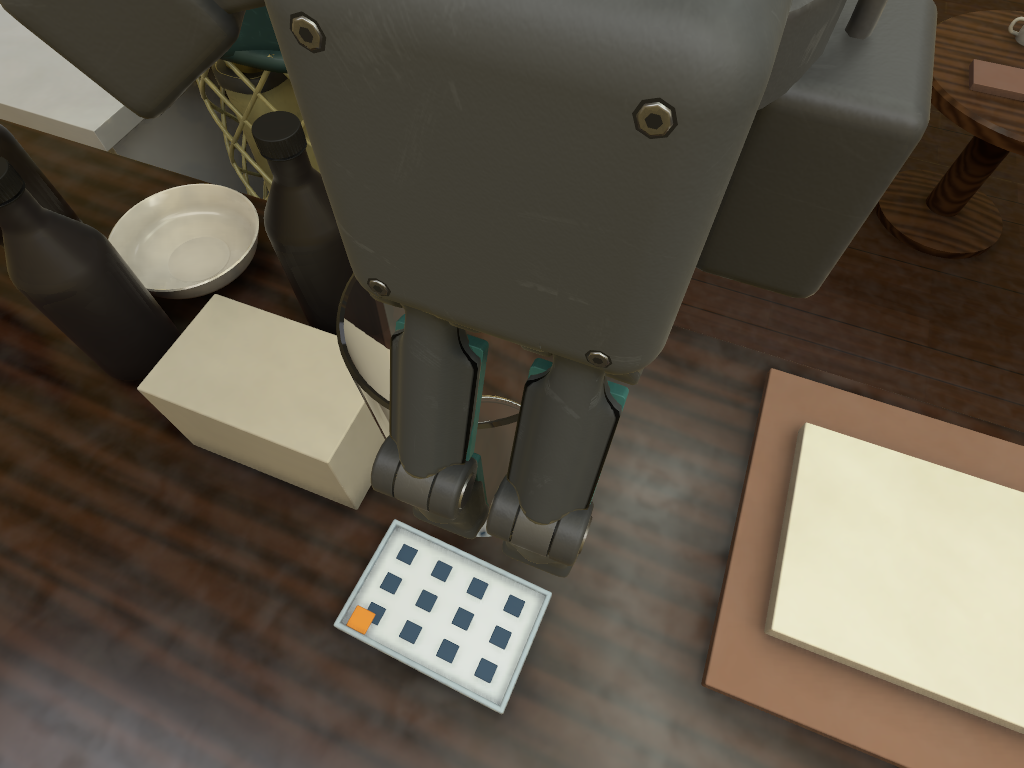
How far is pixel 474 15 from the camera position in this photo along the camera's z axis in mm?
58

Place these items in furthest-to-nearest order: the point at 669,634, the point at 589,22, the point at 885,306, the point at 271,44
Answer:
the point at 885,306 → the point at 271,44 → the point at 669,634 → the point at 589,22

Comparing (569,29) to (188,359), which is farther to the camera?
(188,359)

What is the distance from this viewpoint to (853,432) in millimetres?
657

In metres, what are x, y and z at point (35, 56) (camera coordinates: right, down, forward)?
(-1.059, -0.728, 1.363)

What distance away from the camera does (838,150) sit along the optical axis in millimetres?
79

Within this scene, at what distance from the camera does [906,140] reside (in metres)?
0.076

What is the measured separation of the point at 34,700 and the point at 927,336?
93.48 inches

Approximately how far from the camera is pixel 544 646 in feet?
1.835

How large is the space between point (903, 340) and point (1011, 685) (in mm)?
1787

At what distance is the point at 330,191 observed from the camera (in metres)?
0.087

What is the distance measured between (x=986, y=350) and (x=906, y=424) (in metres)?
1.757

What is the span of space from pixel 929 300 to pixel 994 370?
11.98 inches

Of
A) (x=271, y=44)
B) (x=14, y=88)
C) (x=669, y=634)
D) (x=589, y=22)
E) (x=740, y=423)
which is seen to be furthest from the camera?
(x=14, y=88)

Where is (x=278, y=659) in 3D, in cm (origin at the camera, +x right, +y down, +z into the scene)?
(-21.0, 24.8, 55.2)

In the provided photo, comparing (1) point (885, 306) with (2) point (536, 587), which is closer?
(2) point (536, 587)

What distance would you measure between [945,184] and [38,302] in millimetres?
2631

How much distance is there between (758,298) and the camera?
210.9 centimetres

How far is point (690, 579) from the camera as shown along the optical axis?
0.591m

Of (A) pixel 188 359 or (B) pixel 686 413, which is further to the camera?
(B) pixel 686 413

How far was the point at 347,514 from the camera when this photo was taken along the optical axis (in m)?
0.622

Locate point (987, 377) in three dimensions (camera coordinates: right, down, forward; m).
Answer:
(1.512, -0.021, 1.950)

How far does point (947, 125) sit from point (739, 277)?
3.259m
